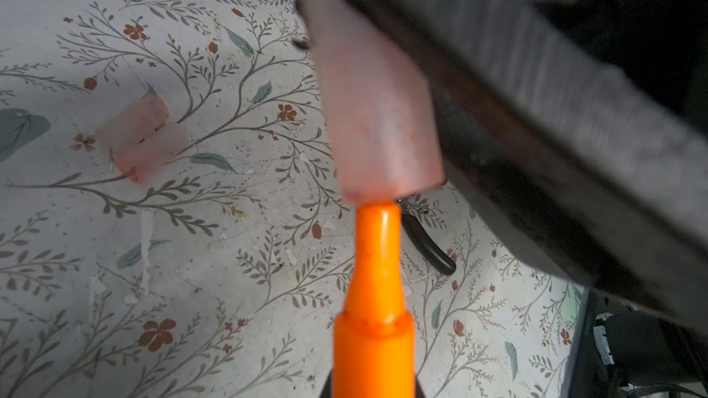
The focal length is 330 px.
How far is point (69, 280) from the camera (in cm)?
14.4
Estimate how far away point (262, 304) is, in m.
0.18
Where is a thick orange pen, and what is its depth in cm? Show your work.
Pixel: (373, 327)
Endpoints: (334, 345), (413, 345)
Size in pixels = 413 - 334 = 79 px
Physical size: about 1.4 cm
Depth = focal length * physical size / size in pixels = 330 * 1.4 / 79 = 5.8 cm
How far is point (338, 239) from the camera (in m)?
0.23
